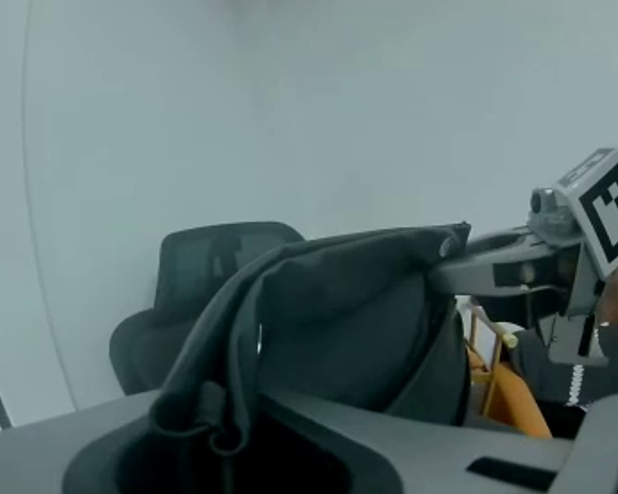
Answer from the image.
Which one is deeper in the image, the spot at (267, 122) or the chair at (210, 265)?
The spot at (267, 122)
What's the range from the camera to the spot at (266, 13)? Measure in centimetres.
104 cm
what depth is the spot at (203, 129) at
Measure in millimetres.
740 mm
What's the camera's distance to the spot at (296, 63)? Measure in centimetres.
107 cm
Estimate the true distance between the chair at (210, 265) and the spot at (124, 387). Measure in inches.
12 in
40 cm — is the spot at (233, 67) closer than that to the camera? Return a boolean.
False
